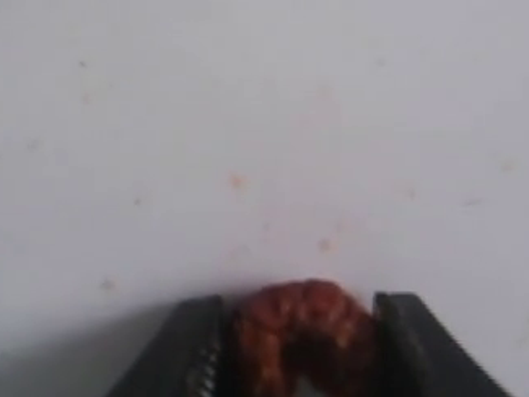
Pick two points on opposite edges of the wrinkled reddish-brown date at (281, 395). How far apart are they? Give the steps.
Real size ≈ 1.9 cm
Edges: (230, 395), (373, 395)
Size in the image = 373 - 230 = 143 px
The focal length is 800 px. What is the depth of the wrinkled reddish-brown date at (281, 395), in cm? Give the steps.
Depth = focal length × real size / size in the image = 800 × 1.9 / 143 = 10.6 cm
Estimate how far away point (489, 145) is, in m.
0.121
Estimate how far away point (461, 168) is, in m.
0.122
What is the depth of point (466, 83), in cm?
11.8
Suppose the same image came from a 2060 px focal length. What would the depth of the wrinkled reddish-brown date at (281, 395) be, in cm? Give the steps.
Depth = focal length × real size / size in the image = 2060 × 1.9 / 143 = 27.4 cm
